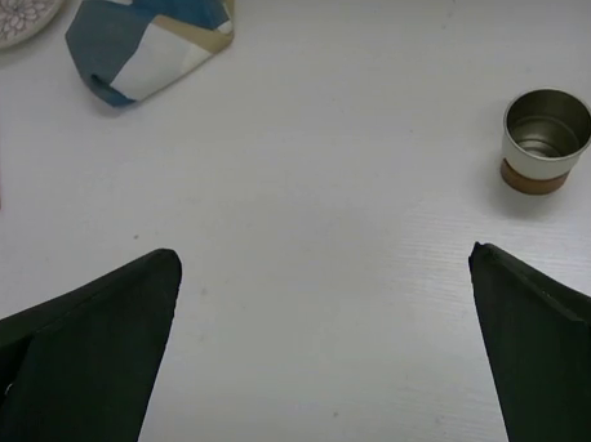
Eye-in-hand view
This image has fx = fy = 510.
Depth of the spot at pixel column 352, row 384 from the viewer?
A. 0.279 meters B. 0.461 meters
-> B
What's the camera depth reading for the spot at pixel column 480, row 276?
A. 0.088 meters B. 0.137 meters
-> B
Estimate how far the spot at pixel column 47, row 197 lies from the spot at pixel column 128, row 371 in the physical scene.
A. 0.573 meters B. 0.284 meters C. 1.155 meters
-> A
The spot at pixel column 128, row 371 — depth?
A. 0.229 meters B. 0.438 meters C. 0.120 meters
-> C
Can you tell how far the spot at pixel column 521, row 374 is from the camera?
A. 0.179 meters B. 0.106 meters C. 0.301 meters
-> B
